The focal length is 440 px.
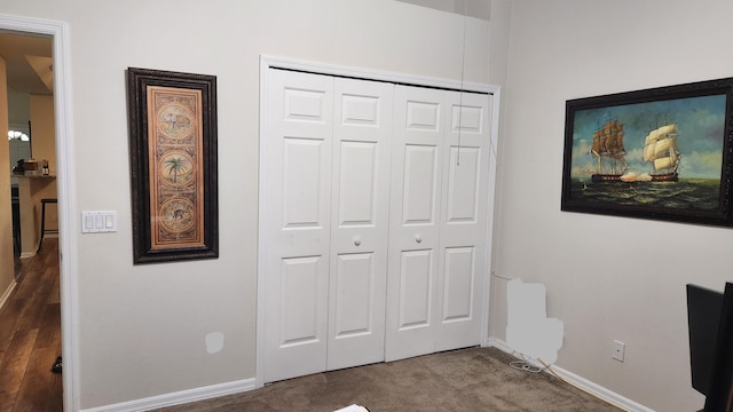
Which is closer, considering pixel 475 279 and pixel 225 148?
pixel 225 148

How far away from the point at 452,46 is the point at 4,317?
443cm

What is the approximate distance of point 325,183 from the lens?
2.85m

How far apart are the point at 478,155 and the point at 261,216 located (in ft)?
5.54

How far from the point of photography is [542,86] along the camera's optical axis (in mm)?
3104

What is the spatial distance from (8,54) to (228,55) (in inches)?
134

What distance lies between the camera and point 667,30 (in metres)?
2.39

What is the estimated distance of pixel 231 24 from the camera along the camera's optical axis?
250 cm

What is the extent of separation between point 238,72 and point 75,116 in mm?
857

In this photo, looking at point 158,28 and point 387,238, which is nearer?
point 158,28

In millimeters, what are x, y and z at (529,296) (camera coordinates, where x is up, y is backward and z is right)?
(-664, -3225, 1190)

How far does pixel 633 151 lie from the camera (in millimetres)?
2543

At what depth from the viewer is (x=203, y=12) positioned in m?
2.43

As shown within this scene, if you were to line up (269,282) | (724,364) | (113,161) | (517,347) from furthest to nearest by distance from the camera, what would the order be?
(517,347)
(269,282)
(113,161)
(724,364)

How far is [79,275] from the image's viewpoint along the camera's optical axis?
89.9 inches

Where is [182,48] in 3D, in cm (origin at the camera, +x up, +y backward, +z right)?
(86, -240, -100)

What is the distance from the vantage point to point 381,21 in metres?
2.92

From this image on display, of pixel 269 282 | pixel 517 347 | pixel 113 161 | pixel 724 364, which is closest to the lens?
pixel 724 364

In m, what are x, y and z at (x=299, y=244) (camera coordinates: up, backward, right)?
(-0.24, -2.81, -0.43)

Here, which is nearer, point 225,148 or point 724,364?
point 724,364

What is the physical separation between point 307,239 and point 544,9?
2.27m

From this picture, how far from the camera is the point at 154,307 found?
2.45m

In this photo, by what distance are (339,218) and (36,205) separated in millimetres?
6543
